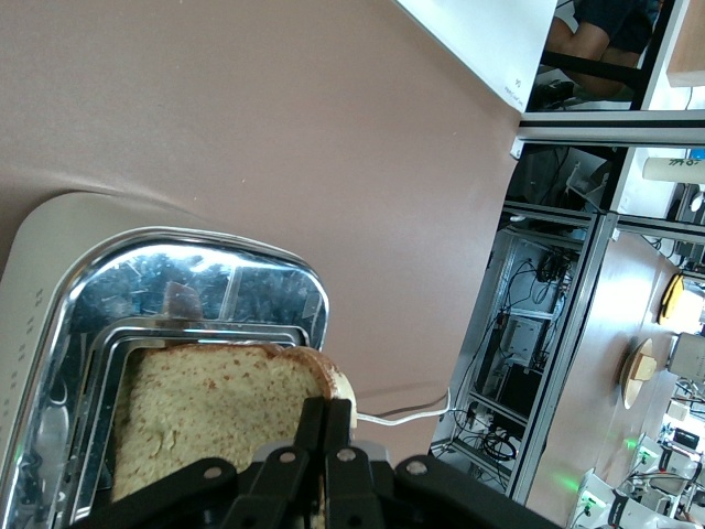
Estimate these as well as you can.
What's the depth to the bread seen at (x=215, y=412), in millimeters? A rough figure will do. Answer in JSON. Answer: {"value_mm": 180}
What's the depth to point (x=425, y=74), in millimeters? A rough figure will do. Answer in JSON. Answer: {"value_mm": 535}
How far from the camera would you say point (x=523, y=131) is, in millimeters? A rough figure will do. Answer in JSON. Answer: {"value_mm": 697}
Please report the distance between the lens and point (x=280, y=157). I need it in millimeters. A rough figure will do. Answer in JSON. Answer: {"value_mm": 424}
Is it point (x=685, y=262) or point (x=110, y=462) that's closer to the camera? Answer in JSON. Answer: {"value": "point (x=110, y=462)"}
